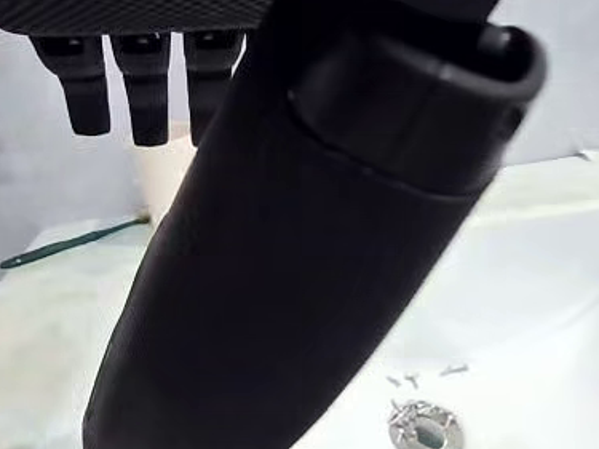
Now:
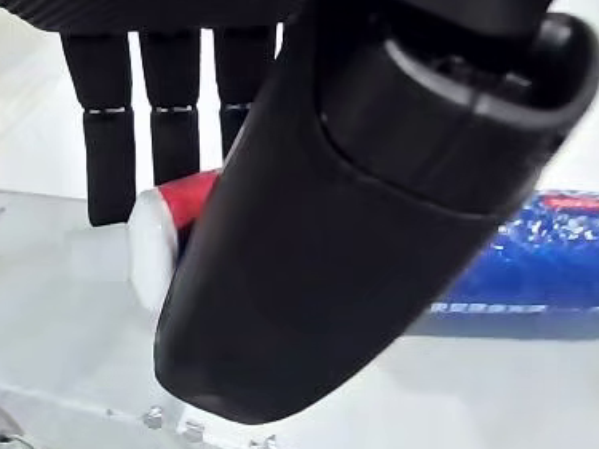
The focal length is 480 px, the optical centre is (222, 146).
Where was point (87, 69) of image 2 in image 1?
moved
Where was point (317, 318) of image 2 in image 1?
on the gripper
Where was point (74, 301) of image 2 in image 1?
out of view
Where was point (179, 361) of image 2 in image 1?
on the gripper
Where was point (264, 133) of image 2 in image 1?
on the gripper
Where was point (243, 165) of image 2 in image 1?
on the gripper
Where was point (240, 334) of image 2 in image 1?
on the gripper
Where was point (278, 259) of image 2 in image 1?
on the gripper
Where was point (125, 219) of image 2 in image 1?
out of view
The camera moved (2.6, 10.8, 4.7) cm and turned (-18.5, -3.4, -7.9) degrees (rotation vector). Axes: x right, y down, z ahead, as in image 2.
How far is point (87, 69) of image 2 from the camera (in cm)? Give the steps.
In image 1: it moved, so can't triangulate
Depth by eye ≈ 12.7 cm
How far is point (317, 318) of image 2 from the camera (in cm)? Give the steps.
In image 1: it moves with the camera, so can't triangulate
Depth by eye ≈ 6.7 cm
